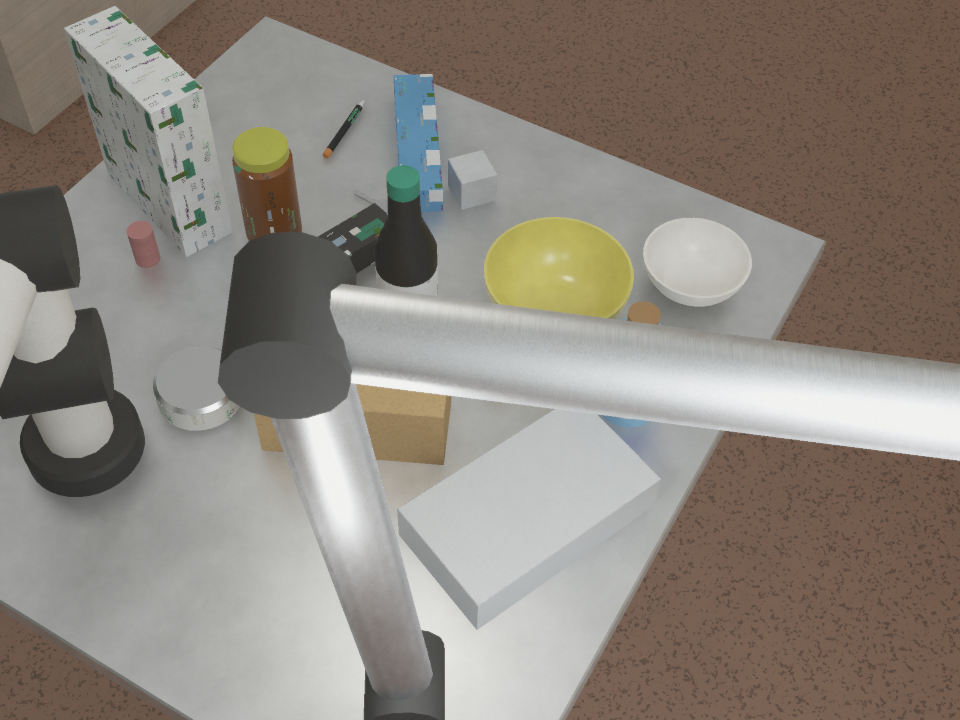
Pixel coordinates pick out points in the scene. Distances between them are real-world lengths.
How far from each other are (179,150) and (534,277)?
39.2cm

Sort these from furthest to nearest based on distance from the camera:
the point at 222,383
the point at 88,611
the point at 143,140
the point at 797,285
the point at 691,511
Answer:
the point at 691,511 → the point at 797,285 → the point at 143,140 → the point at 88,611 → the point at 222,383

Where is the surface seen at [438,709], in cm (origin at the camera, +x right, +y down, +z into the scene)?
(-2.8, 23.7, 82.1)

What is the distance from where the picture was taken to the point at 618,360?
0.51 m

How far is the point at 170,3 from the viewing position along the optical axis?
8.781 ft

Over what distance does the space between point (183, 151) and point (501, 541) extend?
0.51 meters

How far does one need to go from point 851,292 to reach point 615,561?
1.32m

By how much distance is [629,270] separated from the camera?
125.2 centimetres

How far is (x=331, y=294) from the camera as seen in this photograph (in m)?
0.51

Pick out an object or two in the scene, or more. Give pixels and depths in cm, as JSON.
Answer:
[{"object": "jar", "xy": [266, 182], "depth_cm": 124.8}]

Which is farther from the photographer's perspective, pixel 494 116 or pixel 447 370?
pixel 494 116

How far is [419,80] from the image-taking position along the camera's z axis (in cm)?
146.1

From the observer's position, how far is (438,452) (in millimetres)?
1153

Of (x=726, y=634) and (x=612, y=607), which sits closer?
(x=612, y=607)

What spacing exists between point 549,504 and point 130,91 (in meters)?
0.57

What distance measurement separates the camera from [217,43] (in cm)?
266.5

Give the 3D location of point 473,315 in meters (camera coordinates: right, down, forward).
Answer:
(-0.003, -0.019, 0.515)

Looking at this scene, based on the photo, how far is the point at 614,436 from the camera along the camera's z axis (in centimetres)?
113.7
